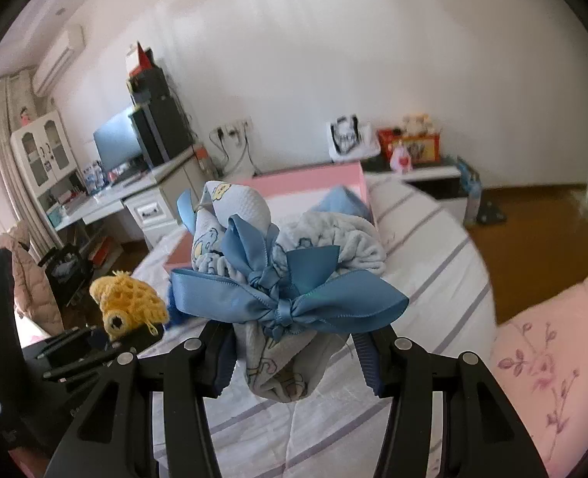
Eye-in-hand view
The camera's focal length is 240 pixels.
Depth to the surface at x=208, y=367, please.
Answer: approx. 6.9 cm
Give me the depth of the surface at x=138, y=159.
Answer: approx. 145.6 cm
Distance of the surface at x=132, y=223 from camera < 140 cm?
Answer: no
